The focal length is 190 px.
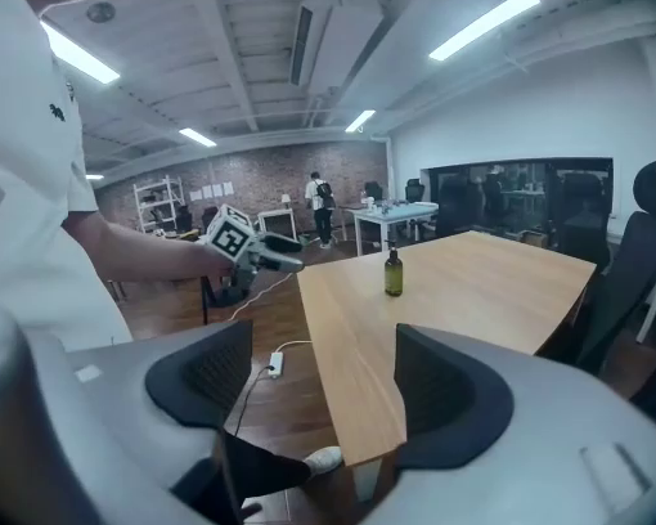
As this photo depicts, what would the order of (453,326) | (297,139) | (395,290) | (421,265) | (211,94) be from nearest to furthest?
(453,326)
(395,290)
(421,265)
(211,94)
(297,139)

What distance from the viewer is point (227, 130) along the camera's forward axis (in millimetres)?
2990

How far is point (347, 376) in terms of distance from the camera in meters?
0.316

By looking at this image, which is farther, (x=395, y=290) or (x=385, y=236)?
(x=385, y=236)

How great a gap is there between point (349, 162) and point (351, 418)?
13.983ft

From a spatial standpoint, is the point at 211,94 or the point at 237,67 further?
the point at 211,94

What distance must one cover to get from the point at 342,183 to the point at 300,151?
111.9 cm

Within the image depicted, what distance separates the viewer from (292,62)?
1195mm

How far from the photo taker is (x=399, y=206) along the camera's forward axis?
2125 mm

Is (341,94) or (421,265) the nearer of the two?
(421,265)

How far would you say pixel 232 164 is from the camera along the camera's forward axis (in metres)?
3.356

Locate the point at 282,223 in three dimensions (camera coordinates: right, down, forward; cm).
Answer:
(-95.5, -80.8, 393.1)

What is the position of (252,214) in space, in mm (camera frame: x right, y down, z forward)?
(-1552, -970, 3758)

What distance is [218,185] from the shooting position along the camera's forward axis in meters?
3.428

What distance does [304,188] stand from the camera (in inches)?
149.81

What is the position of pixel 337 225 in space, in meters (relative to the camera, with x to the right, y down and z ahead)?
(0.198, -0.744, 3.902)

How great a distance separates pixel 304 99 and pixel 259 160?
1563 mm

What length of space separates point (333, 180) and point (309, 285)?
3680 millimetres

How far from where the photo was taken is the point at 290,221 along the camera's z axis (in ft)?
12.976

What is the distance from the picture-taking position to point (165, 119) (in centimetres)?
185.5

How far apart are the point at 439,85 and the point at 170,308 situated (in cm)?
404.7

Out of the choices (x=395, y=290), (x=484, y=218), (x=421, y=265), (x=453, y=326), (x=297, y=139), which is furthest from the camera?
(x=297, y=139)

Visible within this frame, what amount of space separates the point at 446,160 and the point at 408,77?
127.6cm
